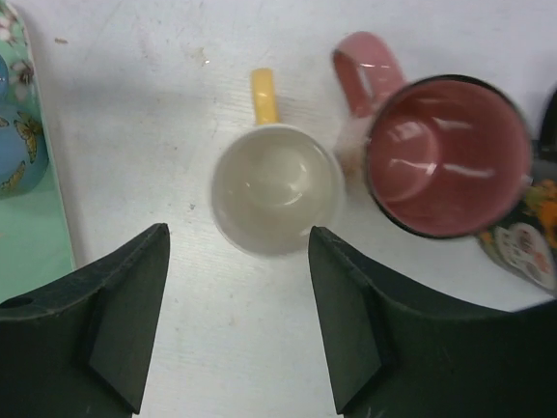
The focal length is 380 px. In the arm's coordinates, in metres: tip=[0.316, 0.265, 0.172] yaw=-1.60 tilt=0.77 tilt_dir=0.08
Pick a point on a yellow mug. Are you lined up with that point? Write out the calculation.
Yellow mug: at (277, 181)
Where the gripper would land, going straight down: (263, 187)
Error right in the picture ≈ 0.012 m
Error up in the picture ≈ 0.005 m
Picture right, in the arm's axes = (cos(yaw), sin(yaw)) = (cos(-1.60), sin(-1.60)) = (-0.029, -1.000)
Picture up, in the arm's axes = (-sin(yaw), cos(yaw)) = (1.000, -0.029)
Move = error right · picture right + error up · picture up = 0.012 · (-0.029, -1.000) + 0.005 · (1.000, -0.029) = (0.005, -0.012) m
Goal = tip + move = (0.316, 0.265) + (0.005, -0.012) = (0.321, 0.253) m
Length of the move = √(0.005² + (-0.012)²) = 0.013 m
Lined up (within 0.02 m)? 0.013 < 0.02, so yes
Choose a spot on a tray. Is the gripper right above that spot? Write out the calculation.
Tray: at (23, 253)
Where the gripper would land, going straight down: (263, 187)
Error right in the picture ≈ -0.218 m
Error up in the picture ≈ -0.063 m
Picture right, in the arm's axes = (cos(yaw), sin(yaw)) = (cos(-1.60), sin(-1.60)) = (-0.029, -1.000)
Picture up, in the arm's axes = (-sin(yaw), cos(yaw)) = (1.000, -0.029)
Move = error right · picture right + error up · picture up = -0.218 · (-0.029, -1.000) + (-0.063) · (1.000, -0.029) = (-0.057, 0.220) m
Goal = tip + move = (0.316, 0.265) + (-0.057, 0.220) = (0.259, 0.485) m
Length of the move = √((-0.057)² + 0.220²) = 0.227 m
Lined up (within 0.02 m)? 0.227 ≥ 0.02, so no
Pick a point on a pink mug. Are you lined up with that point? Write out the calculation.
Pink mug: at (446, 140)
Where the gripper would land, going straight down: (263, 187)
Error right in the picture ≈ 0.137 m
Error up in the picture ≈ 0.039 m
Picture right, in the arm's axes = (cos(yaw), sin(yaw)) = (cos(-1.60), sin(-1.60)) = (-0.029, -1.000)
Picture up, in the arm's axes = (-sin(yaw), cos(yaw)) = (1.000, -0.029)
Move = error right · picture right + error up · picture up = 0.137 · (-0.029, -1.000) + 0.039 · (1.000, -0.029) = (0.035, -0.138) m
Goal = tip + move = (0.316, 0.265) + (0.035, -0.138) = (0.351, 0.127) m
Length of the move = √(0.035² + (-0.138)²) = 0.142 m
Lined up (within 0.02 m)? 0.142 ≥ 0.02, so no
